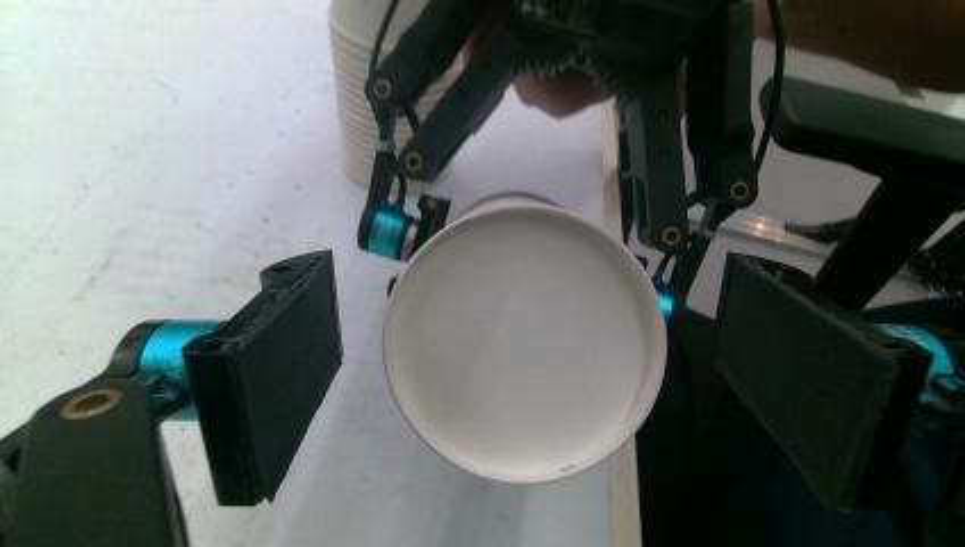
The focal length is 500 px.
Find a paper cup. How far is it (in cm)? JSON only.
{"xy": [524, 343], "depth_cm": 9.9}
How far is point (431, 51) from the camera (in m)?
0.138
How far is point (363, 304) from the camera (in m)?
0.252
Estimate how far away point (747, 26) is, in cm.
12.6
